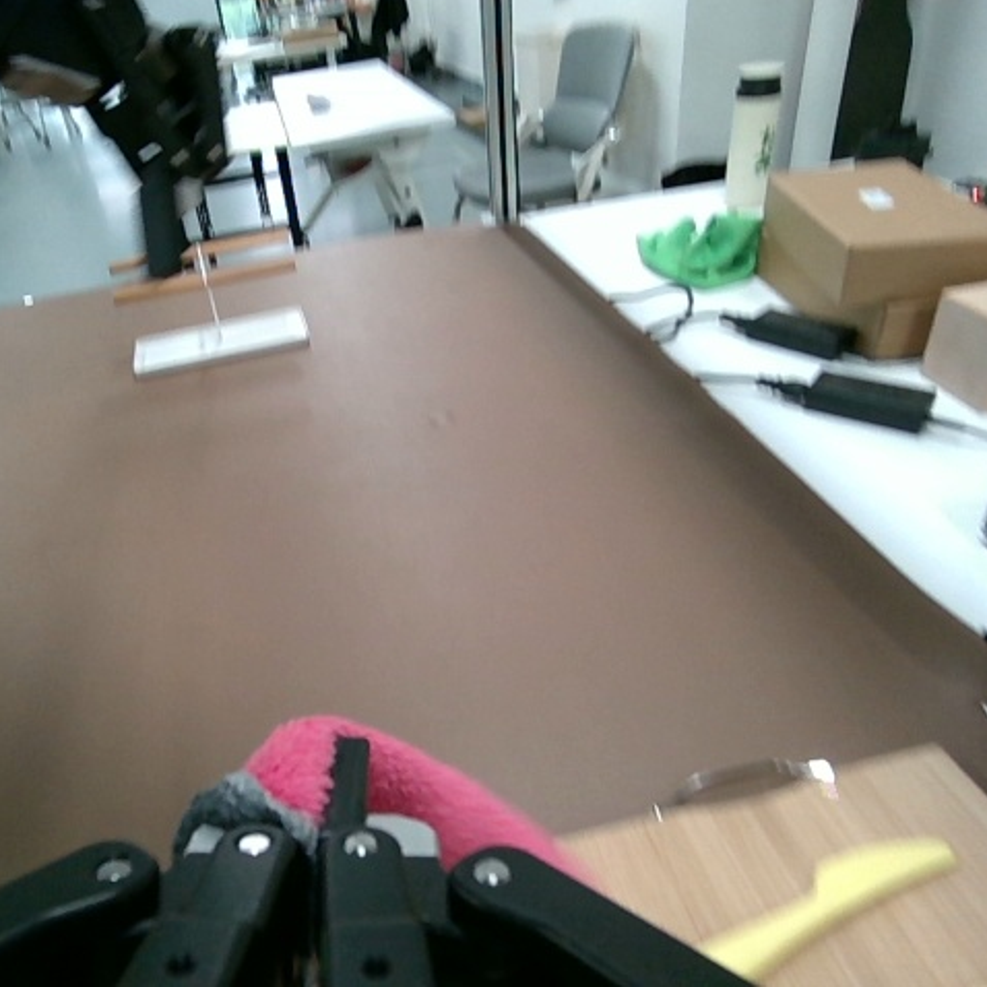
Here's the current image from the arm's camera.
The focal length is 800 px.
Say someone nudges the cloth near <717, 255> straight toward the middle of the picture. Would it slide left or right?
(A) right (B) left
(B)

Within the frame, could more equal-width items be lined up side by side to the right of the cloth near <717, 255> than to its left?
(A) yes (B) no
(B)

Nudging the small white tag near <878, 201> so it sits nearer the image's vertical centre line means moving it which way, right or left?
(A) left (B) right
(A)

